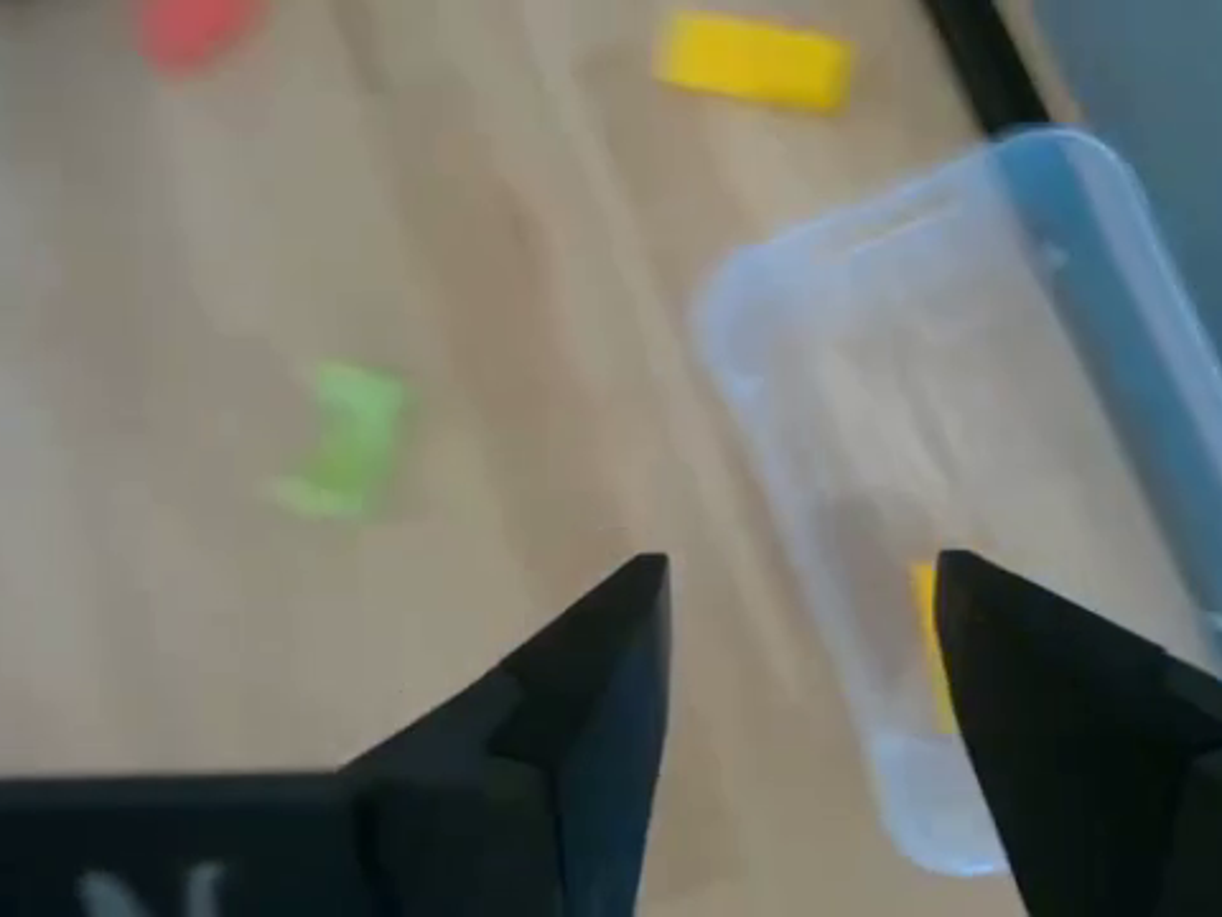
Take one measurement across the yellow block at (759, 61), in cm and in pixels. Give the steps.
Physical span ≈ 7.8 cm
Endpoints: (663, 43), (848, 79)
Span in pixels = √((848 - 663)² + (79 - 43)²) = 188 px
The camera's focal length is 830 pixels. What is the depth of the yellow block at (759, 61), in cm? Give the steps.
Depth = focal length × physical span / span in pixels = 830 × 7.8 / 188 = 34.4 cm
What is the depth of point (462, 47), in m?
0.368
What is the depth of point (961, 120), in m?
0.334
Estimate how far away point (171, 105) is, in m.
0.385
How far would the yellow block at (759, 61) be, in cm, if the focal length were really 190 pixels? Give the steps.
Depth = focal length × physical span / span in pixels = 190 × 7.8 / 188 = 7.9 cm
